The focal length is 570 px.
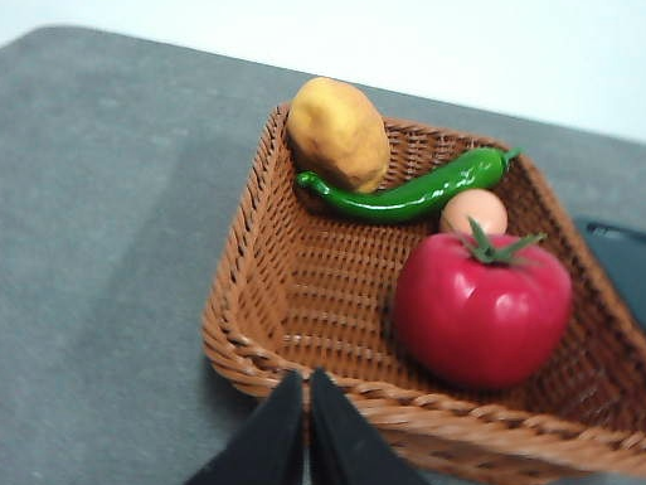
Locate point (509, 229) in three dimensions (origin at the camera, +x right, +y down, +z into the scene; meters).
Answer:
(0.126, -0.008, 0.391)

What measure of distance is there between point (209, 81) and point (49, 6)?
222 millimetres

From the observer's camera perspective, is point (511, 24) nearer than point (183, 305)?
No

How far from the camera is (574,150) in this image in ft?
2.248

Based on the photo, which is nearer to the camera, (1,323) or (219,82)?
(1,323)

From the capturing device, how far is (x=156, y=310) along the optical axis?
0.298 meters

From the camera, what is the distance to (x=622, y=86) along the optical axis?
2.401 ft

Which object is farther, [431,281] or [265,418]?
[431,281]

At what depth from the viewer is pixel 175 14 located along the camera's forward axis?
669mm

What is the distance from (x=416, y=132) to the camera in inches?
17.44

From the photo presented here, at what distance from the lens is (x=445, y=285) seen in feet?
0.858

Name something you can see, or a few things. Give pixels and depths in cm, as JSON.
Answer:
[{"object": "orange-yellow oval fruit", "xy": [339, 132], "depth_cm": 35.9}, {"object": "brown wicker basket", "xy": [271, 277], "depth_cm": 29.5}, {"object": "green chili pepper", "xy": [411, 192], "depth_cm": 40.1}, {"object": "glossy red tomato", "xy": [484, 310], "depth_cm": 25.1}]

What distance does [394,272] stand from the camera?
0.363 m

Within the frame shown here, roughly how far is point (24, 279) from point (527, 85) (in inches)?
24.95

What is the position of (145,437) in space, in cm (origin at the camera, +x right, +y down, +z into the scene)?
(-7.3, 8.1, 23.5)

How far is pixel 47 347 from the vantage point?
0.861 ft

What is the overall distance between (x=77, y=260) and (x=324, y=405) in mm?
257
